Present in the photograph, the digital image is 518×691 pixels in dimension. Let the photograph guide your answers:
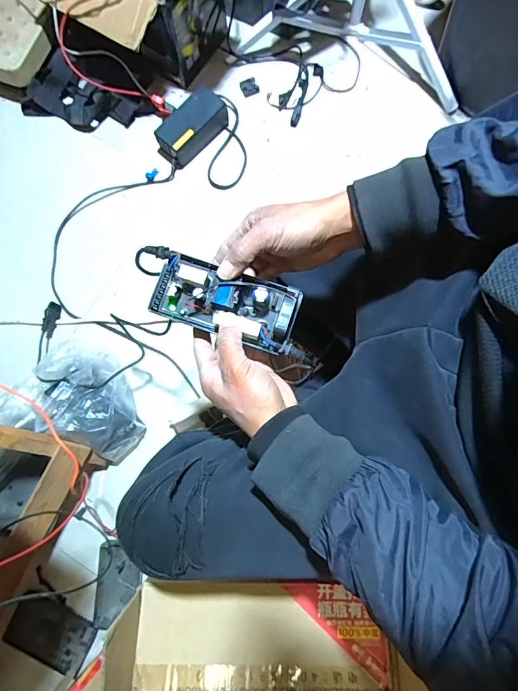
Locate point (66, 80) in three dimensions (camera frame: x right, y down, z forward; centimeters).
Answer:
(-44.7, -61.7, 90.5)

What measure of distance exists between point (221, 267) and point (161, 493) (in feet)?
0.780

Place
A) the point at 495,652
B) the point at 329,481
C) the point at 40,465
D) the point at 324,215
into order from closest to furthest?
1. the point at 495,652
2. the point at 329,481
3. the point at 324,215
4. the point at 40,465

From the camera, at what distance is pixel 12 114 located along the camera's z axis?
3.029 feet

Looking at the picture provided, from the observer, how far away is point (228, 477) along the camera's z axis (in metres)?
0.401

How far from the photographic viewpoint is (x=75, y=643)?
2.428 feet

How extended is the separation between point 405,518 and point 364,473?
1.74 inches

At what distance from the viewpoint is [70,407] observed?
736 mm

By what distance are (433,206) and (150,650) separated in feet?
1.908

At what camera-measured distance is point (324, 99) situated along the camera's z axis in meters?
0.933

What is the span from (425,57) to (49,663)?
1453 mm

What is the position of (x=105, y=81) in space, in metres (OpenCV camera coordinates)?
(-0.352, -0.603, 0.889)

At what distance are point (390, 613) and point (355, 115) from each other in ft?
3.256

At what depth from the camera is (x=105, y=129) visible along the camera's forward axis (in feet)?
3.021

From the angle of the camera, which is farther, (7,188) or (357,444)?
(7,188)

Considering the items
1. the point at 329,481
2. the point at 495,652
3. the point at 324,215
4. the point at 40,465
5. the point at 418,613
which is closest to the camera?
the point at 495,652

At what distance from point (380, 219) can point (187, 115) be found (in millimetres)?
702

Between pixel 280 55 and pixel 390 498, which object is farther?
pixel 280 55

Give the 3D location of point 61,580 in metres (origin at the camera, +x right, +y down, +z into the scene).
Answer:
(-0.389, 0.462, 0.767)

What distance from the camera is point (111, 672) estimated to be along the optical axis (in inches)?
15.60

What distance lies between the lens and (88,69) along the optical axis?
2.896 feet

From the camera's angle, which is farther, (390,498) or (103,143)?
(103,143)

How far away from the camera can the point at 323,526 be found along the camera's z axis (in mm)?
324
